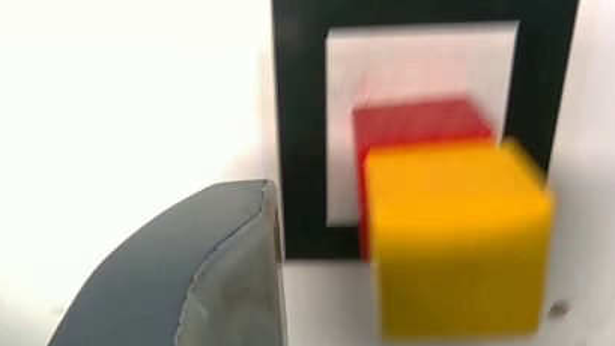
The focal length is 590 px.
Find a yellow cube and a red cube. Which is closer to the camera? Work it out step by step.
Yellow cube: pixel (459, 239), depth ~ 13.4 cm
Red cube: pixel (417, 128), depth ~ 17.7 cm
Compare the depths: 13.4 < 17.7
Answer: yellow cube
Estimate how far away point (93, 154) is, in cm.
22.3
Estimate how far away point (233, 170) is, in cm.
22.1
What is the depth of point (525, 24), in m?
0.188
